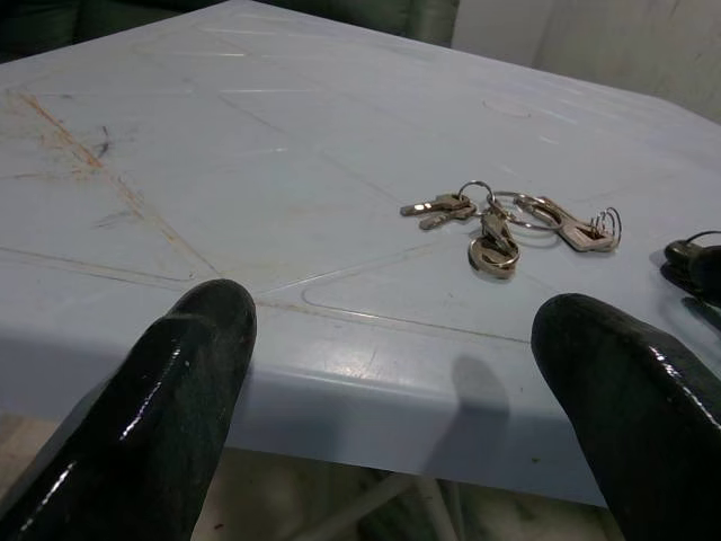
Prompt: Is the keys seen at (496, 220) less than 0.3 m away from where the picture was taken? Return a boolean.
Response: True

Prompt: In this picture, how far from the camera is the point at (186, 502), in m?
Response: About 0.070 m.

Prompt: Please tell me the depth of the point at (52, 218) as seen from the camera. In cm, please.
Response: About 17.5 cm.

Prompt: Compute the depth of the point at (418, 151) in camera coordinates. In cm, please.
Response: About 31.4 cm.

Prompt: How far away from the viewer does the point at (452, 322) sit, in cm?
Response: About 16.9 cm.

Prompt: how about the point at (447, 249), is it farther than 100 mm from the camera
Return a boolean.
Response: True

